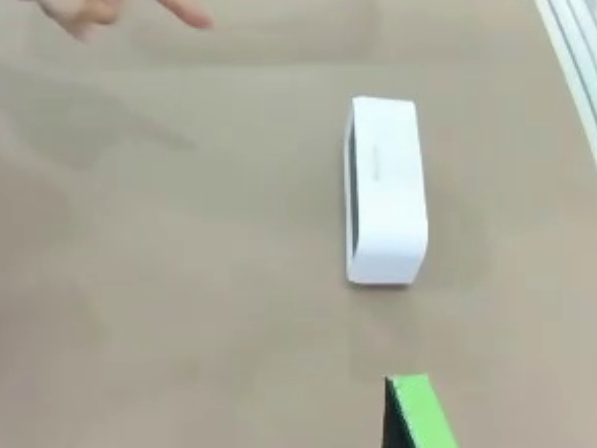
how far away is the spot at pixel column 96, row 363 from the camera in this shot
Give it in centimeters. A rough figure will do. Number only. 51
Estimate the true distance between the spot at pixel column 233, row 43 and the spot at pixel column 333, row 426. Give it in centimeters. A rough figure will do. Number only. 36
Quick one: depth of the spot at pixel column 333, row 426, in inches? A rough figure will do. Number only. 20
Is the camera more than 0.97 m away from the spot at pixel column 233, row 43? No
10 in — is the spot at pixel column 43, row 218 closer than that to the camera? No
